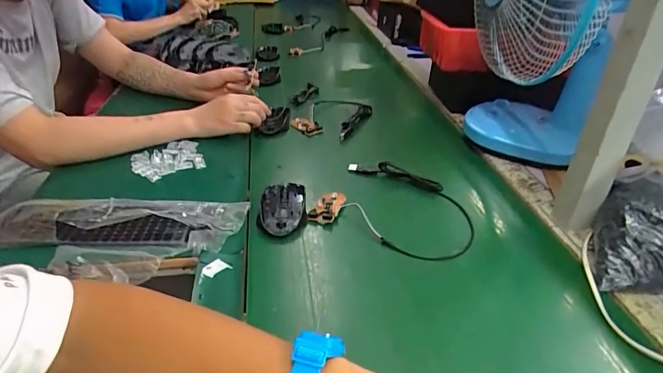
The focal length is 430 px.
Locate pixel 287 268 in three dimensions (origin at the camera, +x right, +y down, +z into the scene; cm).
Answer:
(-5.1, 9.5, 49.9)

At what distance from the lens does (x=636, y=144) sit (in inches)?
20.89

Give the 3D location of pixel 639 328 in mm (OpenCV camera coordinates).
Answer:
(321, 148, 449)

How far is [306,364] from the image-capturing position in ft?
0.95

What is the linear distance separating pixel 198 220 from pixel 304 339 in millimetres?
291

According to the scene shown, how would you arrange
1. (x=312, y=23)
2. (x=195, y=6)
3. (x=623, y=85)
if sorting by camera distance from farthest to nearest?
(x=312, y=23) > (x=195, y=6) > (x=623, y=85)

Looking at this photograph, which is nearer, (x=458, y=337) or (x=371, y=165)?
(x=458, y=337)

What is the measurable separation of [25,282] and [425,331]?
0.44 metres

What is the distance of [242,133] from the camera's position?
2.511 ft

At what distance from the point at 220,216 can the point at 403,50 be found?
3.143 feet

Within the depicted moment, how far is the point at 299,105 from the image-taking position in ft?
3.06

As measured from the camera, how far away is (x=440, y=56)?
88.6cm

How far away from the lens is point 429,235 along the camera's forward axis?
0.69 m

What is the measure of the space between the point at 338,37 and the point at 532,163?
1000mm

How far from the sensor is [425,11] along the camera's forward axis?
3.421 feet

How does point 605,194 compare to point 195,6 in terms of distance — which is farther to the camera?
point 195,6

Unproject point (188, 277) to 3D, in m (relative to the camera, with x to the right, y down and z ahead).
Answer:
(-0.169, 0.107, 0.510)

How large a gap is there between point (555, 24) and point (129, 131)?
2.259ft

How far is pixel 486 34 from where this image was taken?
800mm

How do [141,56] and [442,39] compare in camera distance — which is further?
[141,56]

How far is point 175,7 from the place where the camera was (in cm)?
145.9

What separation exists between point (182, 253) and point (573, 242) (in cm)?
49.6

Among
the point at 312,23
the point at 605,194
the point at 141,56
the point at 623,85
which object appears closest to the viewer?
the point at 623,85
